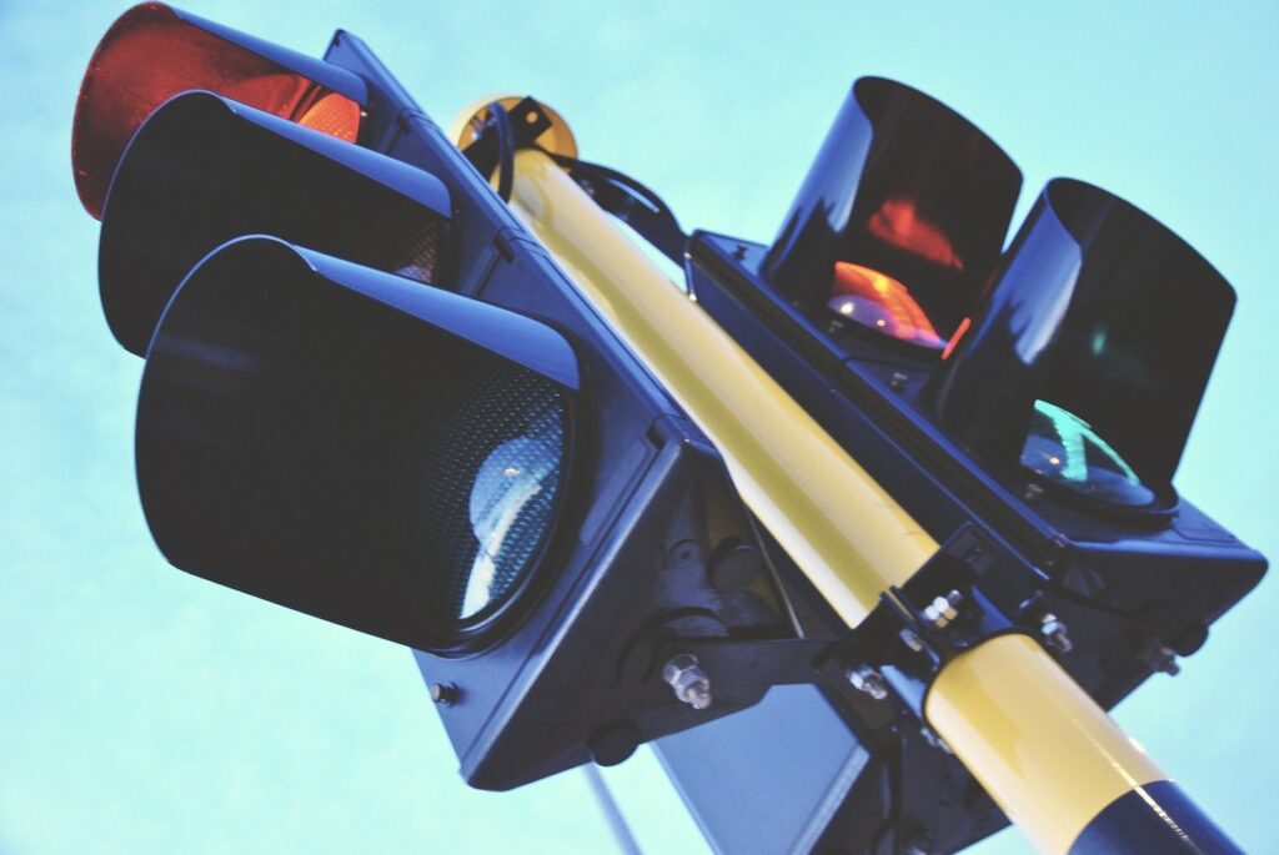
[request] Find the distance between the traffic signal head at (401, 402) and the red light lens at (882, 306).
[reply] 0.84 m
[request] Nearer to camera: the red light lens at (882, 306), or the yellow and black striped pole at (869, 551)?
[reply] the yellow and black striped pole
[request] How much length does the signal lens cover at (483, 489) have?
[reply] 0.20 m
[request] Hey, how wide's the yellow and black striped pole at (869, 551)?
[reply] 0.10 m
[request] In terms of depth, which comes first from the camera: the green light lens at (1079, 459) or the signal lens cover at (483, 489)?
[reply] the signal lens cover
